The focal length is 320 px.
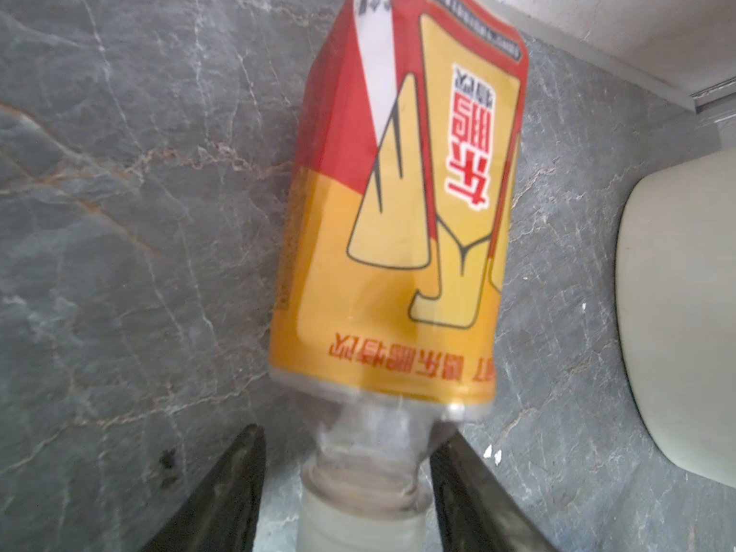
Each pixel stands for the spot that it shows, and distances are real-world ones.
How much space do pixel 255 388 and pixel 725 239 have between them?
0.252m

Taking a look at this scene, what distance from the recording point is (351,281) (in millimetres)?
67

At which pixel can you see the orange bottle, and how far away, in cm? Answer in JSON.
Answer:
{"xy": [391, 214], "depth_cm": 6.7}

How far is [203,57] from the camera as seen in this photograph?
96 millimetres

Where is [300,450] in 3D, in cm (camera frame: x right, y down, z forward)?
(-2.2, 5.3, 10.5)

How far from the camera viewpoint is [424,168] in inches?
2.64

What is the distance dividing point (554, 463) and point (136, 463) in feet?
0.618

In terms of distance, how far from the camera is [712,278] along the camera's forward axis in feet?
0.620

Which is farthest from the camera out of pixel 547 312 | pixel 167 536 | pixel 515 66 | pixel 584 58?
pixel 584 58

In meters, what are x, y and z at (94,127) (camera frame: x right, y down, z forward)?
(-0.074, -0.037, 0.081)

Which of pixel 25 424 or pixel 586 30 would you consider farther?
pixel 586 30

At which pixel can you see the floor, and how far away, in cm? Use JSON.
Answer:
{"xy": [87, 239], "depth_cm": 7.9}

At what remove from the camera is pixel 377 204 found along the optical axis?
0.222 feet

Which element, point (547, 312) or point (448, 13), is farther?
point (547, 312)

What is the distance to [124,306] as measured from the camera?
8.2 cm

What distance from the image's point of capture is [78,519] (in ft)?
0.246

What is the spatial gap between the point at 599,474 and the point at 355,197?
0.225 metres

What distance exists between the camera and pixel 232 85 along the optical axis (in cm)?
10.1

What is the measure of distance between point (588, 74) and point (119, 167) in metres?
0.296
